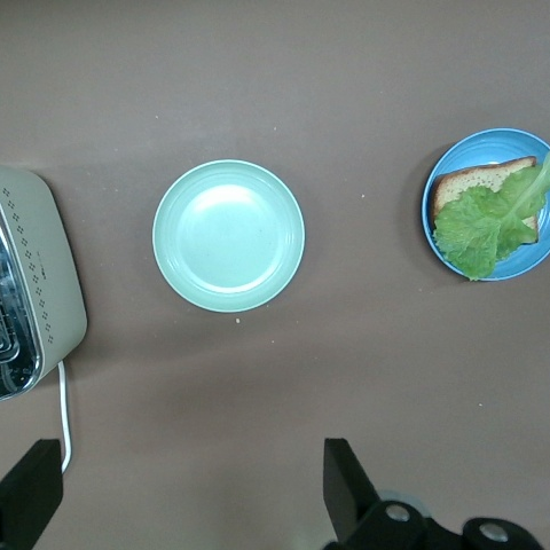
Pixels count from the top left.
### Give the distance from the end effector fingertips to the blue plate at pixel 227,228. In centimetres, please. Just the number.
44.8

